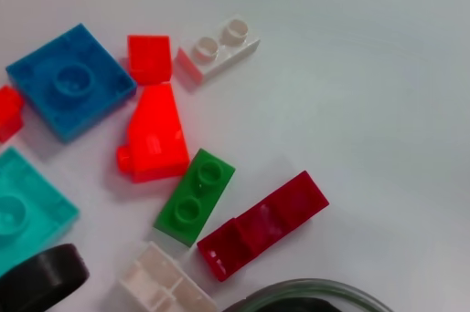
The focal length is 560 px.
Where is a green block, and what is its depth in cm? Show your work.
Position in the image: (196, 196)
Opposite edges: (171, 237), (217, 158)
Size in pixels = sqrt((217 - 171)^2 + (237 - 158)^2) = 91 px
True size ≈ 3.1 cm
Depth = focal length * true size / size in pixels = 560 * 3.1 / 91 = 19.1 cm
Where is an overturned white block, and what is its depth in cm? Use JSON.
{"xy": [165, 286], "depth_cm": 18.1}
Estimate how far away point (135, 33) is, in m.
0.223
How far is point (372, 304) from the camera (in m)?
0.203
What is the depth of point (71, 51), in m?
0.203
